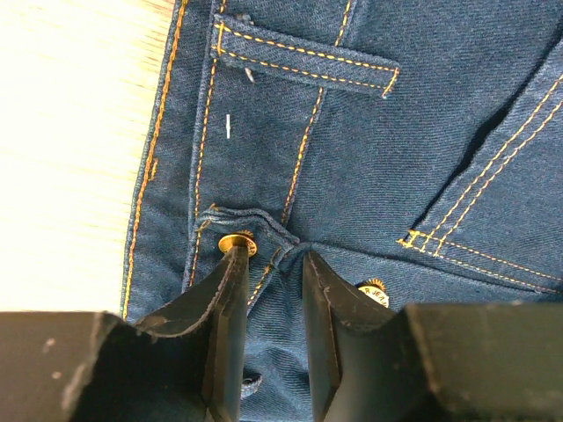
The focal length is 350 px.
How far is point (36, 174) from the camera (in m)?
0.135
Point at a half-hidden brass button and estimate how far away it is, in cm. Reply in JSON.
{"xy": [239, 239], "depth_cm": 13.8}
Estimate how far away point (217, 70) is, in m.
0.108
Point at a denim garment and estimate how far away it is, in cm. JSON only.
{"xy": [391, 147], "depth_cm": 12.5}
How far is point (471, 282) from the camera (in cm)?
15.9
